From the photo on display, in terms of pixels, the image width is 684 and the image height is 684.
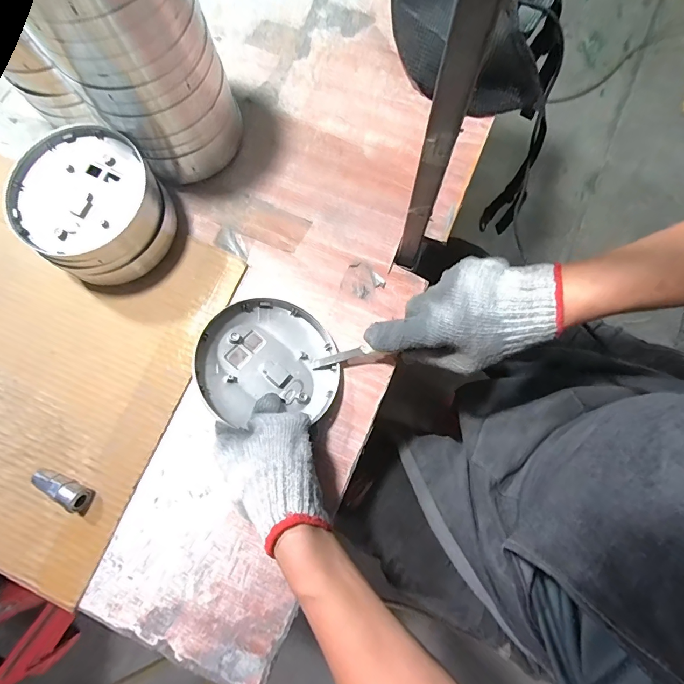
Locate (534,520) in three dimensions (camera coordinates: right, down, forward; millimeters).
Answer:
(150, 139, 315)

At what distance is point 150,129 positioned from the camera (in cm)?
39.6

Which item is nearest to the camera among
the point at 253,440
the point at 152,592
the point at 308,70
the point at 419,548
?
the point at 253,440

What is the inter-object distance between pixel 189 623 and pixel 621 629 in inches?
13.60

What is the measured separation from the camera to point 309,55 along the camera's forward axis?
0.505 meters

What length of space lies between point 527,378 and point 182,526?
1.389 feet

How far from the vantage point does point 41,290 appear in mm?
444

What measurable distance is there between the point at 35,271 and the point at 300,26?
439 mm

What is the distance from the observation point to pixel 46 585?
0.377 metres

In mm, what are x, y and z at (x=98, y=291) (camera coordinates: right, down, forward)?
(-267, -56, 442)

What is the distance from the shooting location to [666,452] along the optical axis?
0.916 ft

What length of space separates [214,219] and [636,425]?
0.451 m

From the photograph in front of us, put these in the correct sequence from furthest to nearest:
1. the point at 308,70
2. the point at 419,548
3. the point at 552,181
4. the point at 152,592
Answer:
the point at 552,181, the point at 308,70, the point at 419,548, the point at 152,592

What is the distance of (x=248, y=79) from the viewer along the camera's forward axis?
0.498 metres

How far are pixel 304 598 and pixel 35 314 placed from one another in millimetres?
399

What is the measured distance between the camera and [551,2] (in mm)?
502

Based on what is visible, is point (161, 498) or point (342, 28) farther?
point (342, 28)

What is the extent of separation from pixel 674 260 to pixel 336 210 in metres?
0.314

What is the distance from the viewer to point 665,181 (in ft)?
3.827

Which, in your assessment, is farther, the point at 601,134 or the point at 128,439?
the point at 601,134

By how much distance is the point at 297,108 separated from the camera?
0.489 m

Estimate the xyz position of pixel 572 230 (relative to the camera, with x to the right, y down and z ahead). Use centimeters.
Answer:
(68.6, -33.3, 119.5)

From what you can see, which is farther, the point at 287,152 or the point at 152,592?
the point at 287,152
